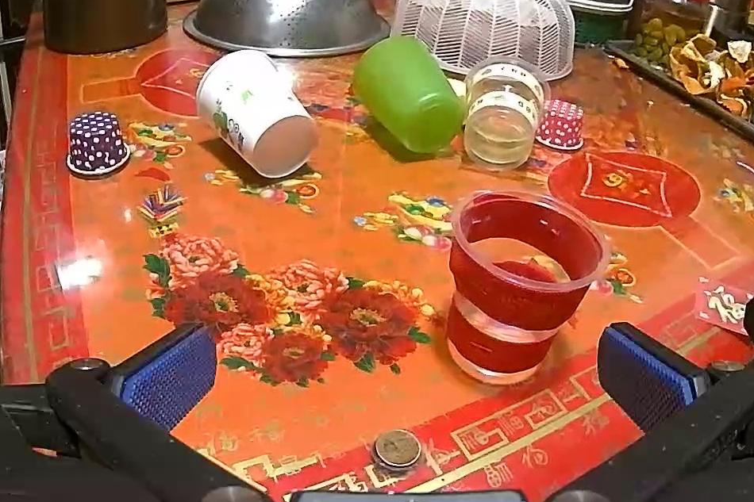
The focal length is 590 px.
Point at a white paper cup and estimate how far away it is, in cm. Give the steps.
Location: (255, 123)
Endpoints: (227, 145), (292, 80)
Size in pixels = √((292 - 227)² + (145 - 80)²) = 92 px
True size ≈ 6.5 cm
Depth = focal length · true size / size in pixels = 590 · 6.5 / 92 = 41.7 cm
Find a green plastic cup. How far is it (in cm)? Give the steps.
Location: (408, 103)
Endpoints: (372, 47), (448, 146)
Size in pixels = √((448 - 372)² + (146 - 47)²) = 125 px
True size ≈ 10.3 cm
Depth = focal length · true size / size in pixels = 590 · 10.3 / 125 = 48.6 cm
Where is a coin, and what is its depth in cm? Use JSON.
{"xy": [396, 448], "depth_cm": 24.4}
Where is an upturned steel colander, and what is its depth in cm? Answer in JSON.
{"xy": [287, 16], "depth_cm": 63.4}
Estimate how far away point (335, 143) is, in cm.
47.8
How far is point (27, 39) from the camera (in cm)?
61.2
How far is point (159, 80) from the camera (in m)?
0.539
